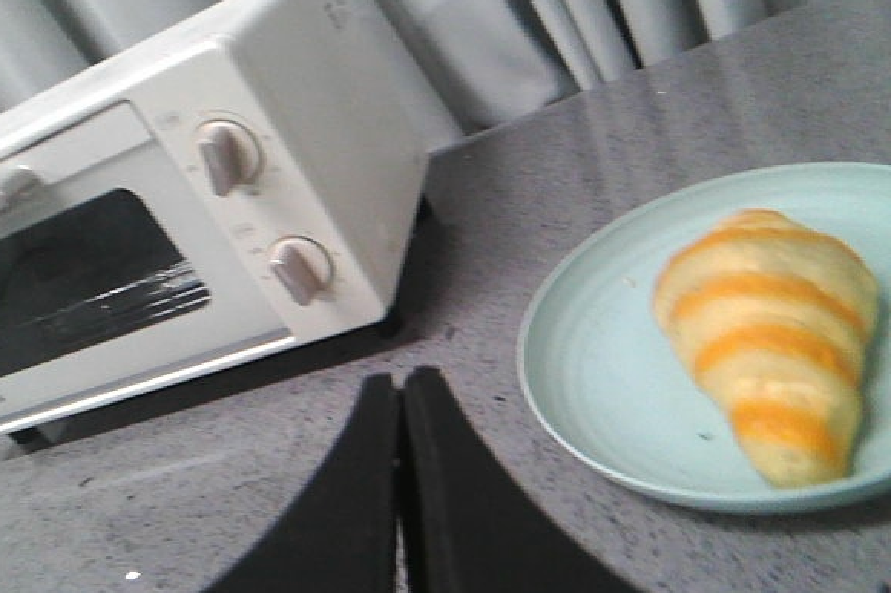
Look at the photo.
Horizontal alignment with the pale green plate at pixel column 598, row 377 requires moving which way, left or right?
Right.
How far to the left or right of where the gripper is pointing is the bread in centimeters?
13.3 cm right.
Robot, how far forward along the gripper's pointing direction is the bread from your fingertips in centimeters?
14.2 cm.
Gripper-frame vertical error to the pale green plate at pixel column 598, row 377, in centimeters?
11.7 cm down.
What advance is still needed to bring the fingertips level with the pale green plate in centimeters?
19.9 cm.
